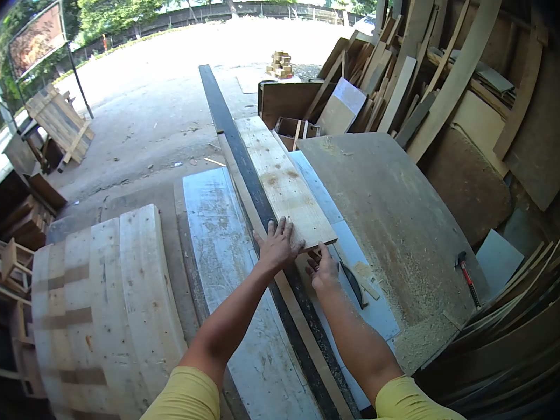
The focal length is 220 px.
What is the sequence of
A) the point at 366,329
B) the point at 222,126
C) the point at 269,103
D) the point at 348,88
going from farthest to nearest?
1. the point at 269,103
2. the point at 348,88
3. the point at 222,126
4. the point at 366,329

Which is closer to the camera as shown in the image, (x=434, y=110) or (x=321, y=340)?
(x=321, y=340)

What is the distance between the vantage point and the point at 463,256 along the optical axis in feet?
2.161

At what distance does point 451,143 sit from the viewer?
3.391 ft

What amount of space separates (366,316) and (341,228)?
29.2 centimetres

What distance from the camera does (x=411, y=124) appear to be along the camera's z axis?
1183 mm

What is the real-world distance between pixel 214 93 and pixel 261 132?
47.9 centimetres

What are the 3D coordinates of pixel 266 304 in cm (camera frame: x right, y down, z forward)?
(-3.5, 25.1, 54.4)

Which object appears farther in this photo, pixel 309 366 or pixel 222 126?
pixel 222 126

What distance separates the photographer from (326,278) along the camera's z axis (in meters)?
0.459

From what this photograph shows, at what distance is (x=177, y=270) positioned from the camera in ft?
1.831

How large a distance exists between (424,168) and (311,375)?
1.363 meters

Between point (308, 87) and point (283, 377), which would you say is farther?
point (308, 87)

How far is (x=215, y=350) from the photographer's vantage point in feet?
0.969

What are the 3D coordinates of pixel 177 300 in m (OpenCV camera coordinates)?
(-0.279, 0.248, 0.513)

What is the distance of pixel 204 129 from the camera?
217.2 centimetres

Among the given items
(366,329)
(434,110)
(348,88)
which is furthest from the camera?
(348,88)

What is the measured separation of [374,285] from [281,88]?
1638mm

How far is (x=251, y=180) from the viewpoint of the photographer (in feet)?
2.446

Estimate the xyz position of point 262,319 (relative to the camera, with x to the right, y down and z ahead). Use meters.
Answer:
(-0.044, 0.284, 0.517)

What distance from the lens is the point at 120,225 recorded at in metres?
0.538

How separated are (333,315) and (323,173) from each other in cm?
55.2

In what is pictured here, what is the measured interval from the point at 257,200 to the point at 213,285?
0.300 metres
